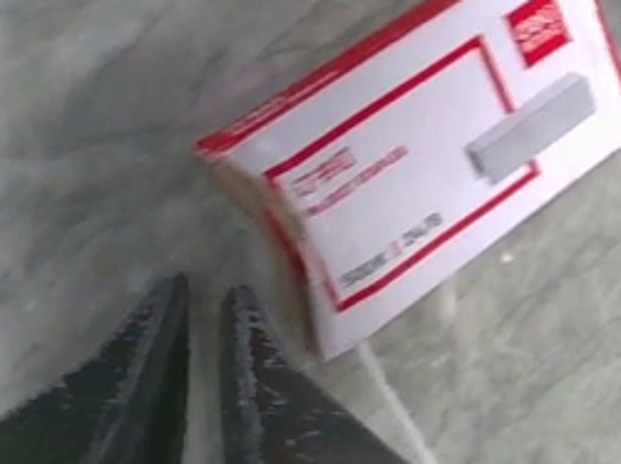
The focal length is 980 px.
Estimate the distance between the camera and the red-and-white box at pixel (386, 169). Answer in a sentence.
The red-and-white box at pixel (386, 169) is at a depth of 6 inches.
